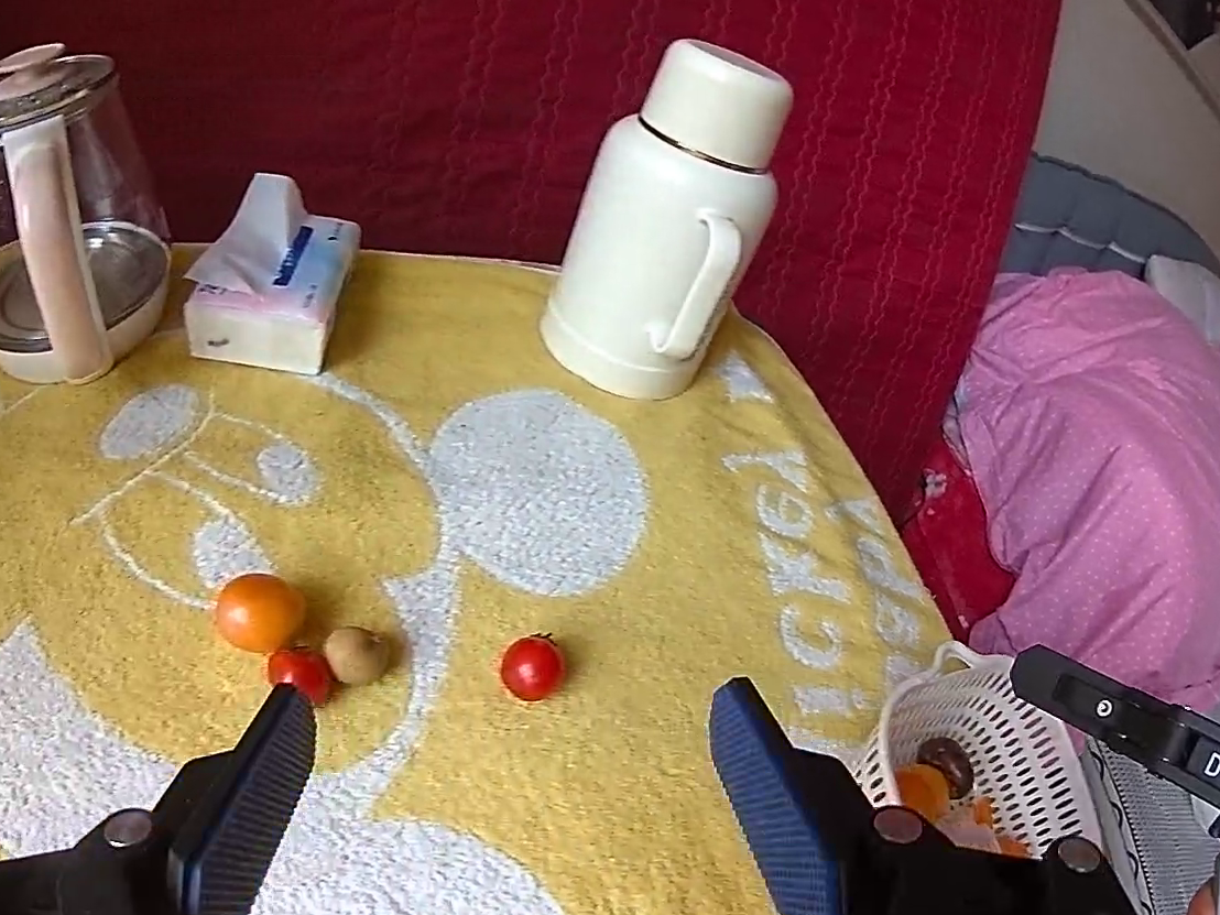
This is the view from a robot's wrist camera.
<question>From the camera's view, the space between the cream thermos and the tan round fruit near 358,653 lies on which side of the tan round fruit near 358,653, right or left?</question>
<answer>right</answer>
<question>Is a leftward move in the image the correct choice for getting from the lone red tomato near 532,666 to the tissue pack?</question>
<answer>yes</answer>
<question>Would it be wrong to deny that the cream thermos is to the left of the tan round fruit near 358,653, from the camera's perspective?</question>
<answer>no</answer>
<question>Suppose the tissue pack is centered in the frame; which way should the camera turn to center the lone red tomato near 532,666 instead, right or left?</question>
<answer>right</answer>
